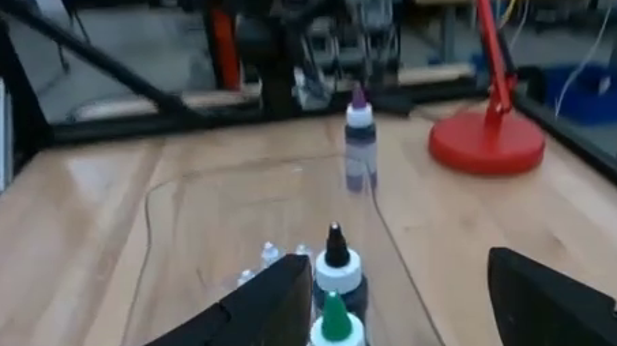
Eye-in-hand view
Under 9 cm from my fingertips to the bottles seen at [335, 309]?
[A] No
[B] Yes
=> [A] No
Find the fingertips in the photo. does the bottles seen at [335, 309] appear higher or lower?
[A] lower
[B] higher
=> [A] lower
